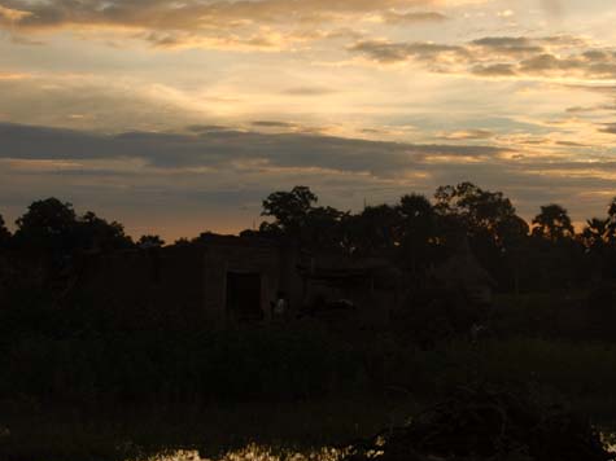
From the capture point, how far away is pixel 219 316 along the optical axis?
2464 centimetres

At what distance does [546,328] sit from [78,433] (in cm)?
1921

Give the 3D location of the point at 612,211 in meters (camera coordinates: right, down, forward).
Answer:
(21.36, -1.33, 68.02)

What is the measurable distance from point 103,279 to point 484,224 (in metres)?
54.8

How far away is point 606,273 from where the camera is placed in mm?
60229

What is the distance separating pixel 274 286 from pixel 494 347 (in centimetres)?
853

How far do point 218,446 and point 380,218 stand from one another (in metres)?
52.7

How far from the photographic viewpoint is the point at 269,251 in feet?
89.9

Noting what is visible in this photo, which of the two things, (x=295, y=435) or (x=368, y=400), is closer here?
(x=295, y=435)

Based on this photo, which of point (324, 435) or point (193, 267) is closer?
point (324, 435)

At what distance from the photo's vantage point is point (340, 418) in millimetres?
14014

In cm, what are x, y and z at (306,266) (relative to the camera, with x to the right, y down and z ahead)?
(-3, 104, 2889)

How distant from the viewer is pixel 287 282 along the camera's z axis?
2816cm

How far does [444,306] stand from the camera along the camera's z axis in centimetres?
2655

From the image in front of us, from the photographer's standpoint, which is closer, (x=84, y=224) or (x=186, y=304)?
(x=186, y=304)

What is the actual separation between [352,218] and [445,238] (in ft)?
24.6

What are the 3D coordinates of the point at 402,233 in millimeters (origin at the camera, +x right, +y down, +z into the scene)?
(6299, 218, 65524)

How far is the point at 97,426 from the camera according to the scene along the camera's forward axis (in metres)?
13.5

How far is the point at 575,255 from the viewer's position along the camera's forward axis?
66.0 metres

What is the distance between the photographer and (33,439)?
40.3 ft

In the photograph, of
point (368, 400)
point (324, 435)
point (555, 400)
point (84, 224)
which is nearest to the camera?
point (555, 400)

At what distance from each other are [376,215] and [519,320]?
33205mm

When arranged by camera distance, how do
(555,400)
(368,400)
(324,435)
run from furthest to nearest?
(368,400) > (324,435) > (555,400)
